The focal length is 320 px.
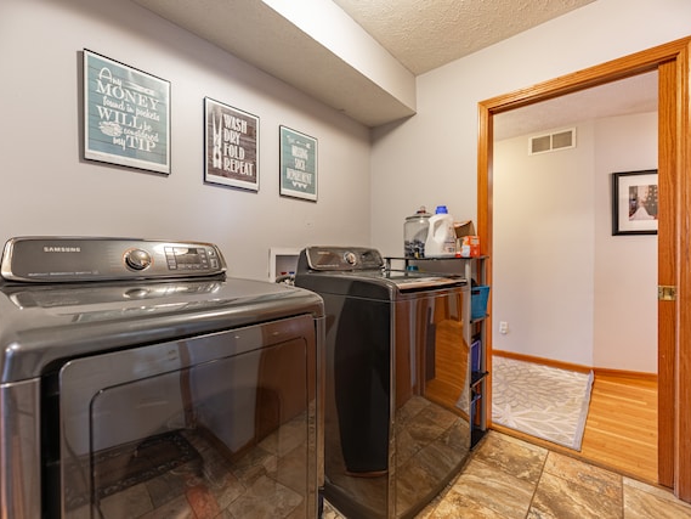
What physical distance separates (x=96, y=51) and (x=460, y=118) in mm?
2027

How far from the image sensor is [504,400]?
2.66m

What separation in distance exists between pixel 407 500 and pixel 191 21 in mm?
2347

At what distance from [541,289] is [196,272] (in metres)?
3.67

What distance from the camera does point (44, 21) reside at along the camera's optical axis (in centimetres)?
112

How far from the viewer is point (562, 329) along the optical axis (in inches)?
138

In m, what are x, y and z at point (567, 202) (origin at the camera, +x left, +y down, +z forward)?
(-2.35, -0.61, 3.50)

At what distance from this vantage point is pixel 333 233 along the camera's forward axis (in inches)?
90.3

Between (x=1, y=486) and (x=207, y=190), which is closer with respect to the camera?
(x=1, y=486)

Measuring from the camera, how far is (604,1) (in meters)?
1.75

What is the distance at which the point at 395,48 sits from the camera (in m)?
2.07

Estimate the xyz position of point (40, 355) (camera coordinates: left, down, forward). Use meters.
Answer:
(0.47, 0.15, 0.48)

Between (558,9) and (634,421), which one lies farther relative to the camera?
(634,421)

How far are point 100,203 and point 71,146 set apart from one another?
22 cm

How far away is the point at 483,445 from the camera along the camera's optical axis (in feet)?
6.59

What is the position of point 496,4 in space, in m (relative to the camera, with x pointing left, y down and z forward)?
(-0.80, -1.36, 1.74)

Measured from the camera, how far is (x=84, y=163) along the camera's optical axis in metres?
1.21

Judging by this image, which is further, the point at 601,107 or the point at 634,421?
the point at 601,107

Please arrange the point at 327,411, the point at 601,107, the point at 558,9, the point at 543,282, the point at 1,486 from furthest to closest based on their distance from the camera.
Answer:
the point at 543,282 → the point at 601,107 → the point at 558,9 → the point at 327,411 → the point at 1,486

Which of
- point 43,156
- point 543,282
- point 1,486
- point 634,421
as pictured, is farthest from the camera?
point 543,282

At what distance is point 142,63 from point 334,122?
4.10 feet

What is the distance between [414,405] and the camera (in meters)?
1.39

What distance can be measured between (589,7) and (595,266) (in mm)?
2456
